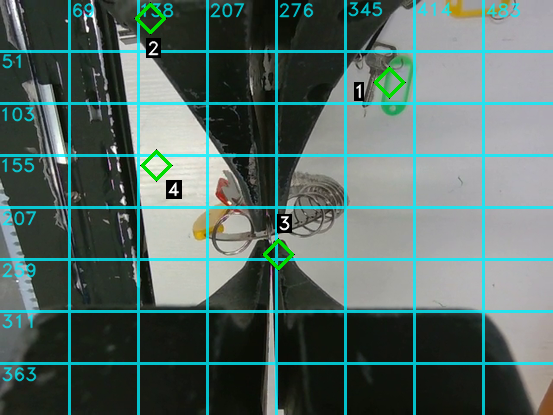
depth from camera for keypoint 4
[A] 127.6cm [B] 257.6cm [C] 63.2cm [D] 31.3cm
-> D
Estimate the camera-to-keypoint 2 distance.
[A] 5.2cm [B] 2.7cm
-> A
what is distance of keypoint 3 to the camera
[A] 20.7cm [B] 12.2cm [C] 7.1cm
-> B
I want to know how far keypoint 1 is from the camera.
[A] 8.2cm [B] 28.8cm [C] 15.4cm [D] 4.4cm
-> B
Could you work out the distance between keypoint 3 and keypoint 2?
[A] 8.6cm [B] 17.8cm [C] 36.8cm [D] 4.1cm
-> A
